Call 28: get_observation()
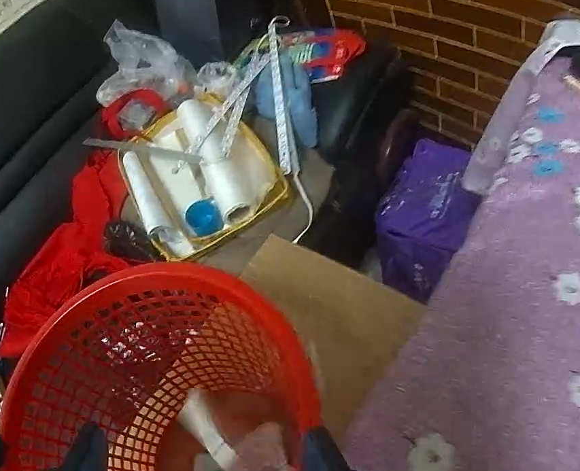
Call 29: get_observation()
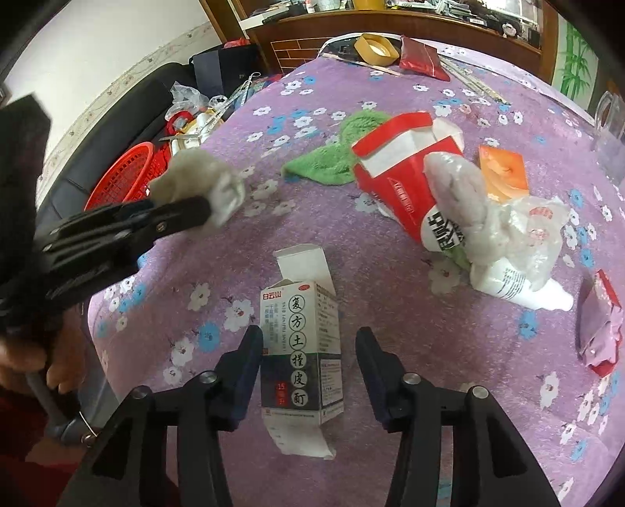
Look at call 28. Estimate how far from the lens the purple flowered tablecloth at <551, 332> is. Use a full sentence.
Relative to the camera, the purple flowered tablecloth at <551, 332> sits at a depth of 21.0 cm.
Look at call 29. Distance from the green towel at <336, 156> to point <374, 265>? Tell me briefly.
Point <374, 265> and the green towel at <336, 156> are 10.4 cm apart.
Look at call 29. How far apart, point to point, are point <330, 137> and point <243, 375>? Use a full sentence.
The vector from point <330, 137> to point <243, 375> has a length of 23.6 cm.
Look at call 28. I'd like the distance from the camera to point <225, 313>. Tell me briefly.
Point <225, 313> appears at a camera distance of 26.3 cm.
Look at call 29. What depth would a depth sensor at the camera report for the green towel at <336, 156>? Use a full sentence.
Seen from the camera, the green towel at <336, 156> lies at a depth of 19.5 cm.
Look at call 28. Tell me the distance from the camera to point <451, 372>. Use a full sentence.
Seen from the camera, point <451, 372> lies at a depth of 21.0 cm.
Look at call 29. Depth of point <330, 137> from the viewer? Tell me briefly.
Point <330, 137> is at a depth of 22.7 cm.
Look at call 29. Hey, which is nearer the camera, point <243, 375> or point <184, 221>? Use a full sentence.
In the comparison between point <243, 375> and point <184, 221>, the closer to the camera is point <243, 375>.
